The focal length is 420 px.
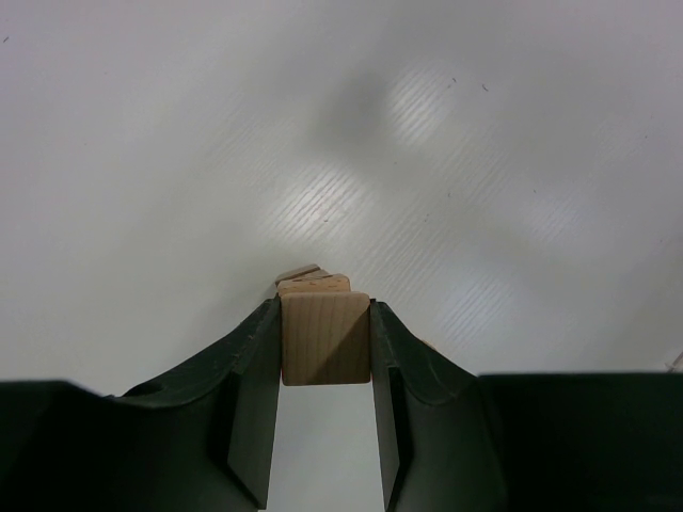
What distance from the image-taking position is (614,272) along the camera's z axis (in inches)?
13.80

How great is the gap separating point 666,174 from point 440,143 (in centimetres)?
20.4

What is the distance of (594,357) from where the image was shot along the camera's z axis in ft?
1.146

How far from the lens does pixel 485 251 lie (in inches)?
13.23

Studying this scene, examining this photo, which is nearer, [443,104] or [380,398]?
[380,398]

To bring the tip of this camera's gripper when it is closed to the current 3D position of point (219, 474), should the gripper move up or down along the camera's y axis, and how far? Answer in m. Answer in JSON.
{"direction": "down", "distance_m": 0.020}

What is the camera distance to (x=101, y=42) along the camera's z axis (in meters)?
0.297

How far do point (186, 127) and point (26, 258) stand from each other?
0.478 ft

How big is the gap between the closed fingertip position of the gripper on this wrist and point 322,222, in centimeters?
17.6

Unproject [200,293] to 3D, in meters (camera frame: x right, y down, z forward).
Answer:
(-0.107, 0.028, 0.308)

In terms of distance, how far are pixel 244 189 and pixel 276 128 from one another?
2.04 inches

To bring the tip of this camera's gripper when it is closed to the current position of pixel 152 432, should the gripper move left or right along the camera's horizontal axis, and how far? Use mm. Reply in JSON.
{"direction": "left", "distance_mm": 16}

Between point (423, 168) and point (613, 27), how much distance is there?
0.205 meters

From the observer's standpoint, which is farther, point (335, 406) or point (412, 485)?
point (335, 406)

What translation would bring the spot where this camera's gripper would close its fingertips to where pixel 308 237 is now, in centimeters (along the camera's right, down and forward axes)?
(-2.1, -3.3, 16.9)

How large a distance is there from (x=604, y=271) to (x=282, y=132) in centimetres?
28.8

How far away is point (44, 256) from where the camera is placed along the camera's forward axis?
0.964 ft

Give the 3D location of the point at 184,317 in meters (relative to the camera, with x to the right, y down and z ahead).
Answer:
(-0.119, 0.045, 0.307)

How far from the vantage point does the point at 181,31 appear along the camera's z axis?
0.303 metres

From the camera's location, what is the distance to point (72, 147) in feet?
0.968

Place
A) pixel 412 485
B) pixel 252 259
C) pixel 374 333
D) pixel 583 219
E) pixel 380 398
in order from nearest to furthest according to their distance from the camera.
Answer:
pixel 412 485 < pixel 380 398 < pixel 374 333 < pixel 252 259 < pixel 583 219

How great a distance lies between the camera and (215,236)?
0.309 m

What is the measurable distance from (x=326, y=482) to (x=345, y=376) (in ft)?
0.747

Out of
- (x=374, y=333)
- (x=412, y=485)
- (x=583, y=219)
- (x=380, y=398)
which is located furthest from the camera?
(x=583, y=219)

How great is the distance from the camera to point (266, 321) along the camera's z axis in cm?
11.8

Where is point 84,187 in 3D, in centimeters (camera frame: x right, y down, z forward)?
(-18.7, -5.0, 29.7)
